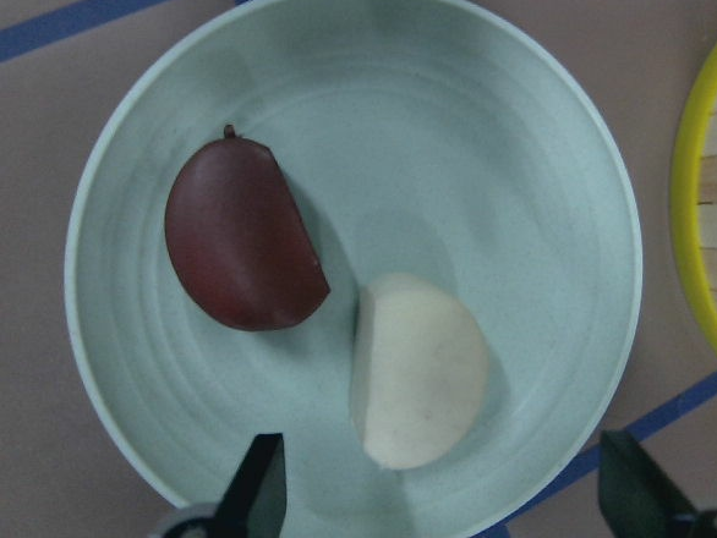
Input: Measured only along the gripper's pointing direction, how far away from the fingertips is the pale green plate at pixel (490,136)?
a: 0.10 metres
b: 0.07 metres
Output: b
Input: To get the tool pointing straight at the pale green plate, which way do I go and by how much?
a: left 0.02 metres, then up 0.09 metres
b: left 0.02 metres, then down 0.09 metres
c: right 0.02 metres, then down 0.09 metres
d: right 0.02 metres, then up 0.09 metres
Output: d
Input: Report the brown bun at pixel (239,245)'s offset above or below the gripper's aim line in the gripper frame.
a: up 0.06 metres
b: down 0.06 metres
Output: a
Input: With 0.04 metres more along my pointing direction, would I still be short of the cream bun at pixel (417,373)?
a: Yes
b: No
Output: b
Input: How far in front of the end effector tip, along its axis, is the brown bun at pixel (239,245)? Answer in m. Roughly is fine.
Output: 0.01 metres
Input: Relative to my fingertips, how far to the side is the brown bun at pixel (239,245)?
a: right 0.06 metres
b: left 0.06 metres
Output: b
